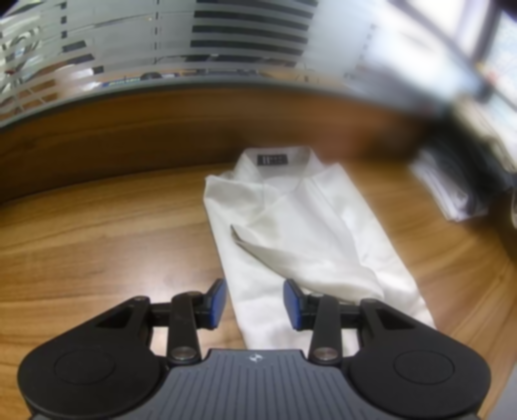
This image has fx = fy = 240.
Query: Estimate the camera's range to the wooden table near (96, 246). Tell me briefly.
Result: It's roughly 0.242 meters from the lens.
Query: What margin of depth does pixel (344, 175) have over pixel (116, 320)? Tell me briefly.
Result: 0.318 meters.
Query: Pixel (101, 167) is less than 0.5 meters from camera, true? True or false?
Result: true
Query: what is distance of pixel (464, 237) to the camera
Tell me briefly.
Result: 0.389 meters or so.
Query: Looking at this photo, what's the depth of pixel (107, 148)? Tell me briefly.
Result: That's 0.274 meters.
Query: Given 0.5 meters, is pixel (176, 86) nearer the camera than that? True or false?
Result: true
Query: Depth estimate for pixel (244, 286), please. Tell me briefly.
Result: Maybe 0.249 meters.
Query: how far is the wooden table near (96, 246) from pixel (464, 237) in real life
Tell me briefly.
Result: About 0.664 meters, straight-line.
